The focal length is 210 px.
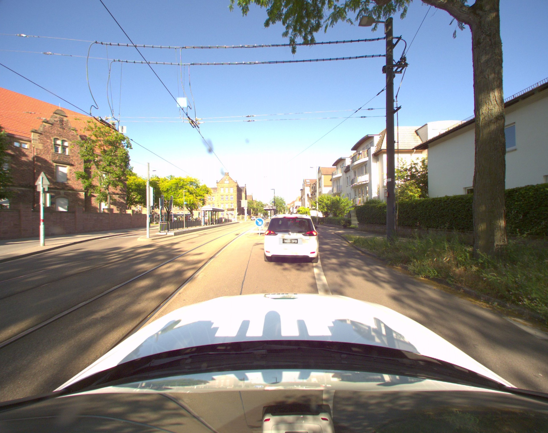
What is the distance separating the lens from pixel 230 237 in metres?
15.4

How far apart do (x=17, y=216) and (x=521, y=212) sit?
28079 mm

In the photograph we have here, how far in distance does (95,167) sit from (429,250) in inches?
1603

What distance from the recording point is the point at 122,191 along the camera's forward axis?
3804 cm

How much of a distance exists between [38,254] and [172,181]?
4741 centimetres

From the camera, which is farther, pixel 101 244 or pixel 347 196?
pixel 347 196

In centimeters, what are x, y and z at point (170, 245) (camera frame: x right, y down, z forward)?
(-604, 170, 1158)

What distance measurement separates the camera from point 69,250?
1037 centimetres

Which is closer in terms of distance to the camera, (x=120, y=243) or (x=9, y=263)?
(x=9, y=263)

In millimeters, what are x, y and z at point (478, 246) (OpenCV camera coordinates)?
(4574, 709, 4679)

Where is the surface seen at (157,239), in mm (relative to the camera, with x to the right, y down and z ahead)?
(-8836, 1761, 15106)

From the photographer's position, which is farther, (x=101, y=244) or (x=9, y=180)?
(x=9, y=180)

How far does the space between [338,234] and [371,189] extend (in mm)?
11350

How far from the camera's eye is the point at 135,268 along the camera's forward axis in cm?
635

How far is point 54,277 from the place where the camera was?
5.59 meters

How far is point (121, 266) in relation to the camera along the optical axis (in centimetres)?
663

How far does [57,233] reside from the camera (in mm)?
18057

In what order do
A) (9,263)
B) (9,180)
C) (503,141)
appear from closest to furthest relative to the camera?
(503,141)
(9,263)
(9,180)

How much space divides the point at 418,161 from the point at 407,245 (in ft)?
55.7

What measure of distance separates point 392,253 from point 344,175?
1168 inches

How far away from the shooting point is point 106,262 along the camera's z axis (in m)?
7.40

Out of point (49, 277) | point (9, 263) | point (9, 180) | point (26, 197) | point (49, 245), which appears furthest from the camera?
point (26, 197)

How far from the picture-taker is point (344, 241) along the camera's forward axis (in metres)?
12.8
